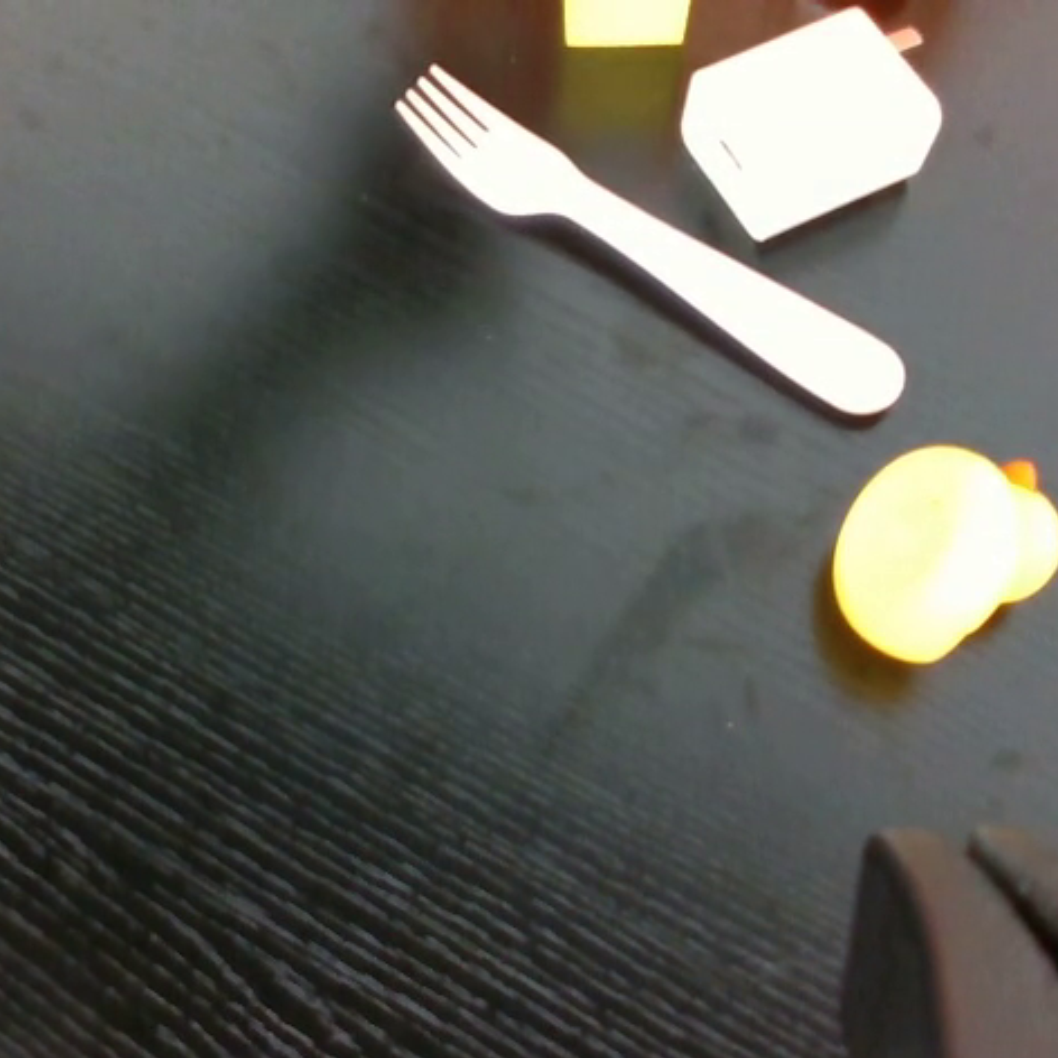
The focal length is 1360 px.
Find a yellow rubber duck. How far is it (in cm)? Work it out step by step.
Position in the image: (949, 539)
Edges: (843, 610), (1036, 476)
Span in pixels = sqrt((1036 - 843)**2 + (610 - 476)**2) = 235 px
Real span ~ 5.5 cm
Distance = focal length * real span / span in pixels = 1360 * 5.5 / 235 = 31.8 cm
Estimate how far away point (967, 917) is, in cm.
9.8
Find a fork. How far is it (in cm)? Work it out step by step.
Position in the image: (500, 162)
Edges: (401, 98), (893, 402)
Span in pixels = sqrt((893 - 401)**2 + (402 - 98)**2) = 578 px
Real span ~ 16.6 cm
Distance = focal length * real span / span in pixels = 1360 * 16.6 / 578 = 39.1 cm
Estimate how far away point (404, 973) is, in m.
0.302
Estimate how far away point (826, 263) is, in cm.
37.4
